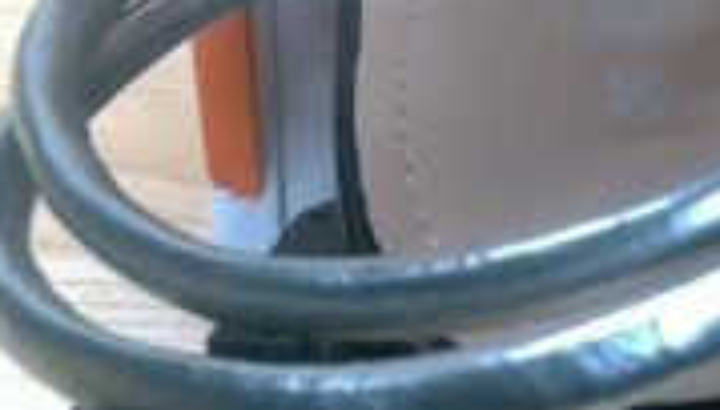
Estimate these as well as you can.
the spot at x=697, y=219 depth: 0.06 metres
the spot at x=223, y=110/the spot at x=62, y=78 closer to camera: the spot at x=62, y=78
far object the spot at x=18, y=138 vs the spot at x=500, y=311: the spot at x=18, y=138
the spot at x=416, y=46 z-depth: 0.09 metres
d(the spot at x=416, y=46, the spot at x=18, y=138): 0.04 metres
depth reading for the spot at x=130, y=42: 0.10 metres
